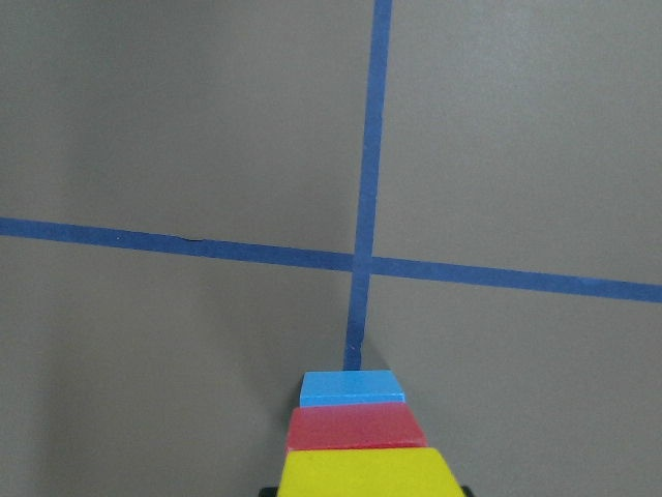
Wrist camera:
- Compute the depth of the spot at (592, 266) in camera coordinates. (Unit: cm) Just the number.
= 26.3
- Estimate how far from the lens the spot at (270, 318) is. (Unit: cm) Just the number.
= 26.3
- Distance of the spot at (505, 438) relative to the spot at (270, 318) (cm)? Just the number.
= 14.4
